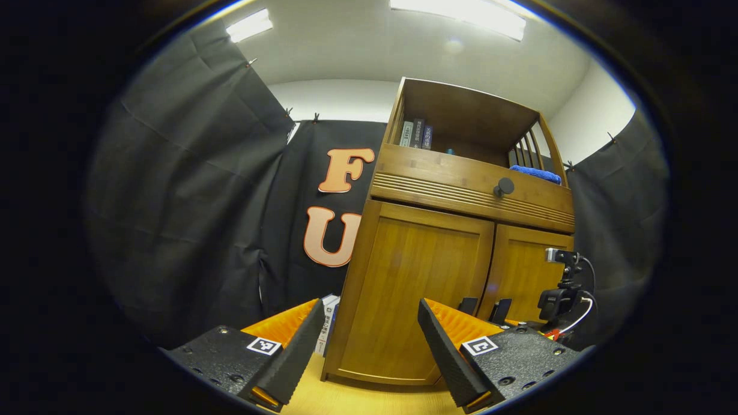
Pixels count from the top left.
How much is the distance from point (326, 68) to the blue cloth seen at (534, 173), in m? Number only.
2.531

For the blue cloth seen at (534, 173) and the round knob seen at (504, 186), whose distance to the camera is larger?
blue cloth

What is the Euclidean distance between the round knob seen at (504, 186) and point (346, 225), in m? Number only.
0.679

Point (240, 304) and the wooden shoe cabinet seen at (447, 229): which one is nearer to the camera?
wooden shoe cabinet seen at (447, 229)

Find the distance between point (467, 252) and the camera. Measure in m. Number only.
0.336

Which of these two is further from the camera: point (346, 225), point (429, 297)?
point (346, 225)

